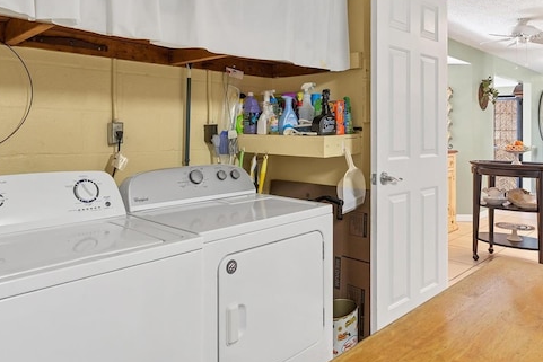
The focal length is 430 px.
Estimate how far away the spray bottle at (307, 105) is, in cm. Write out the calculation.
Opposite edges: (306, 82), (306, 123)
Actual size ≈ 22.7 cm
Size in pixels = 123 - 82 = 41 px
Distance = focal length · actual size / size in pixels = 430 · 22.7 / 41 = 238.1 cm
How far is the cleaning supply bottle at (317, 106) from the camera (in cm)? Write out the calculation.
Opposite edges: (316, 93), (317, 116)
Actual size ≈ 12.7 cm
Size in pixels = √((317 - 316)² + (116 - 93)²) = 23 px
Distance = focal length · actual size / size in pixels = 430 · 12.7 / 23 = 237.4 cm
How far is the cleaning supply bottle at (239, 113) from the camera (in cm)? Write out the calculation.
Opposite edges: (240, 93), (238, 134)
Actual size ≈ 23.5 cm
Size in pixels = √((240 - 238)² + (134 - 93)²) = 41 px
Distance = focal length · actual size / size in pixels = 430 · 23.5 / 41 = 246.5 cm
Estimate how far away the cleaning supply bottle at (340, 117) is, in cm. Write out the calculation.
Opposite edges: (339, 99), (340, 135)
Actual size ≈ 19.0 cm
Size in pixels = √((340 - 339)² + (135 - 99)²) = 36 px
Distance = focal length · actual size / size in pixels = 430 · 19.0 / 36 = 226.9 cm
